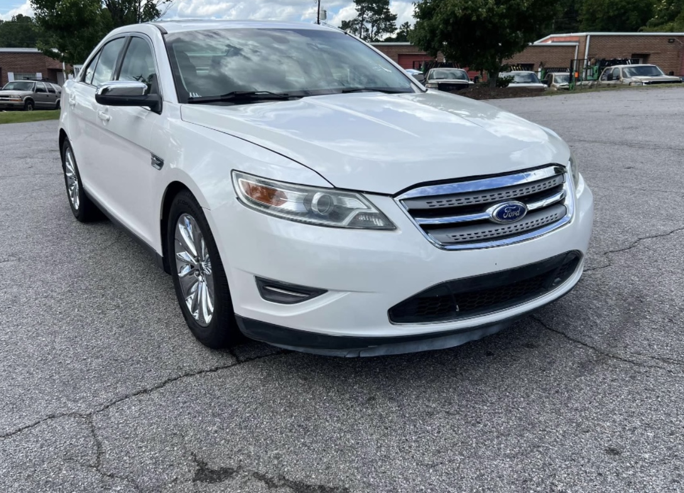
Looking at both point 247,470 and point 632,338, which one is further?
point 632,338

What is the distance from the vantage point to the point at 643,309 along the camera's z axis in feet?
11.9

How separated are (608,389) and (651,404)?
0.18 m

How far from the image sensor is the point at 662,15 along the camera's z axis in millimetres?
64448

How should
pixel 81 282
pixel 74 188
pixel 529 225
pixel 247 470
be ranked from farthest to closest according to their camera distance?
pixel 74 188 → pixel 81 282 → pixel 529 225 → pixel 247 470

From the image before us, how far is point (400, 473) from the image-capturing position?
2298 millimetres

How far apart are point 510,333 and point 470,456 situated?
111cm

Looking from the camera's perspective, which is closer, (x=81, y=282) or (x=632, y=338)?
(x=632, y=338)

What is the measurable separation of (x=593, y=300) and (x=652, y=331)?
0.47 meters

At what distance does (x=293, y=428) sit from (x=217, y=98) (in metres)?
1.93

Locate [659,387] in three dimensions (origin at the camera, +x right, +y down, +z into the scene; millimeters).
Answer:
(1426, 632, 2805)

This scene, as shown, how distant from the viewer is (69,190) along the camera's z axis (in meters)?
5.99

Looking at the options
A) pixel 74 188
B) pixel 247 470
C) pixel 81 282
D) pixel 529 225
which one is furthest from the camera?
pixel 74 188

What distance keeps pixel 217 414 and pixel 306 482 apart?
600 millimetres

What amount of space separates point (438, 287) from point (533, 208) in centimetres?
68

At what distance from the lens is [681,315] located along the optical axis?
3524mm

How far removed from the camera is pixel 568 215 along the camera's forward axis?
10.0ft

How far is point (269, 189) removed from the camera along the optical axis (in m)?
2.61

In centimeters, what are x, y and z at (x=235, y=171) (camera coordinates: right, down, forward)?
(-48, -34, 274)

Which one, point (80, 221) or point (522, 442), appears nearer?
point (522, 442)

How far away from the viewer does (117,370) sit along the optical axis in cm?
307

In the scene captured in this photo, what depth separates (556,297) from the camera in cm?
301

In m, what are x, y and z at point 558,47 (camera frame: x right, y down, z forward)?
(17.28, -15.94, 49.12)
